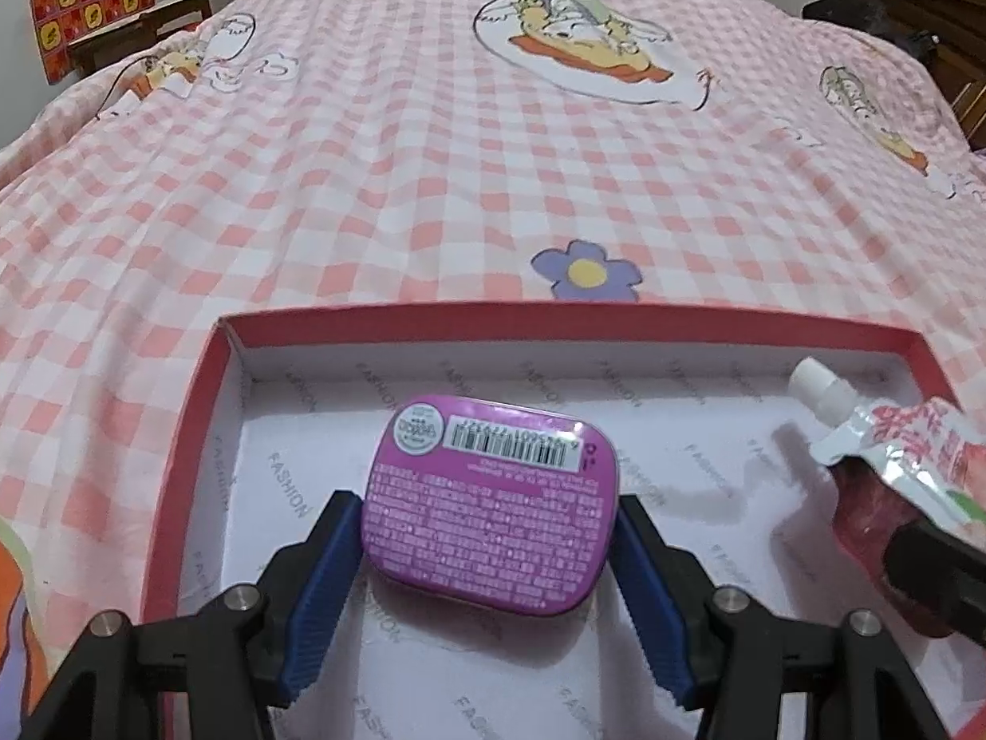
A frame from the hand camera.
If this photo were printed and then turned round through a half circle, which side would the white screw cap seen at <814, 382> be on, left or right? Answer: left
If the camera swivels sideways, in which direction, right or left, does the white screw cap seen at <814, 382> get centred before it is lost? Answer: right
